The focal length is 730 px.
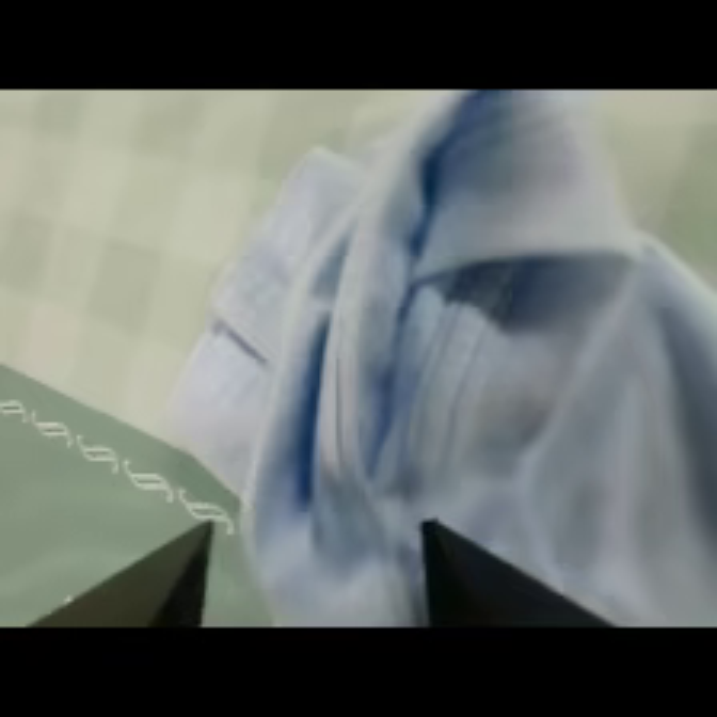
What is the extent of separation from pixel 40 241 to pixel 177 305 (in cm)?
10.9

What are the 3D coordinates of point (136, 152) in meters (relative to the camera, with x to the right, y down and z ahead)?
(-0.082, -0.115, 0.342)

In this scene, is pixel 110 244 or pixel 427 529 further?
pixel 110 244

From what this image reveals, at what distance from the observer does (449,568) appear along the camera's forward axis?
16.8cm

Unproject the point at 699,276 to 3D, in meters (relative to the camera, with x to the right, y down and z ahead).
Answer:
(0.107, -0.034, 0.204)

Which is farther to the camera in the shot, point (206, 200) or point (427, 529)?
point (206, 200)

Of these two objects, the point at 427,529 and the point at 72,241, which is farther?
the point at 72,241

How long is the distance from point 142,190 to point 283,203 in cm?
8.5

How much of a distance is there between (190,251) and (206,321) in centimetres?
3.4

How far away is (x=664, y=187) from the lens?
0.211 m

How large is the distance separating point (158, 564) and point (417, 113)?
0.589 feet

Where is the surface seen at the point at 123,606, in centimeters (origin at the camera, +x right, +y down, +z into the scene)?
(-3.6, 3.9, 13.9)

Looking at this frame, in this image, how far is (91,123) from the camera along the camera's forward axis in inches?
14.25

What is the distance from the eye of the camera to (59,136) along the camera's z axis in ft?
1.234

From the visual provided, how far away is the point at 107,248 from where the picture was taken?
1.147 feet

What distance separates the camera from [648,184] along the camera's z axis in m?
0.214

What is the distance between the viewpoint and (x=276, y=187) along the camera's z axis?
292 millimetres

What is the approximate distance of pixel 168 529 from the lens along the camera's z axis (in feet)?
1.016

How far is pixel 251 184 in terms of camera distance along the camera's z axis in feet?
0.982

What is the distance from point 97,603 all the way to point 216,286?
0.187m
